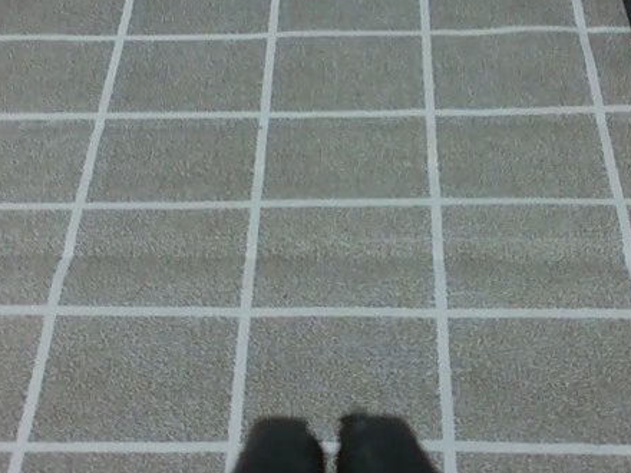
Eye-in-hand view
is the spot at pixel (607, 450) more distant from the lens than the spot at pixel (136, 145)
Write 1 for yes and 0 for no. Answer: 0
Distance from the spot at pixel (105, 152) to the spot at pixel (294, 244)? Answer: Roughly 2.6 inches in a straight line.
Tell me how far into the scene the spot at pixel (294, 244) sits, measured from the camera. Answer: Looks like 13.1 inches.
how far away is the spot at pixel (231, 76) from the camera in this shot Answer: That's 15.2 inches.
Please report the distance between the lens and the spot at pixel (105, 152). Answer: Around 14.2 inches.
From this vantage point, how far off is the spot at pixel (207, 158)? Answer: The depth is 14.1 inches.
